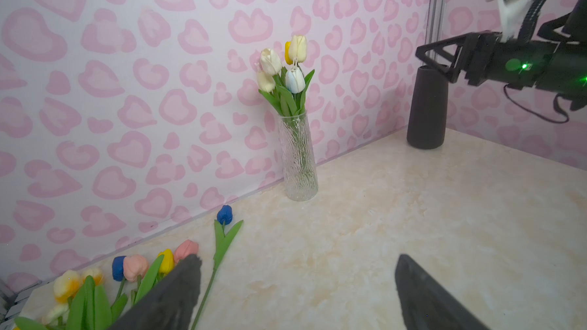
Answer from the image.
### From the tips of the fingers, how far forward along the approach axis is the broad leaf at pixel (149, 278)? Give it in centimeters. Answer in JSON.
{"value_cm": 17}

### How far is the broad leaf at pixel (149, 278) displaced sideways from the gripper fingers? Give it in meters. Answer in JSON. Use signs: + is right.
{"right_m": -0.23}

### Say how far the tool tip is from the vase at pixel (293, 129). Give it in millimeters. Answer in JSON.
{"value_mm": 379}

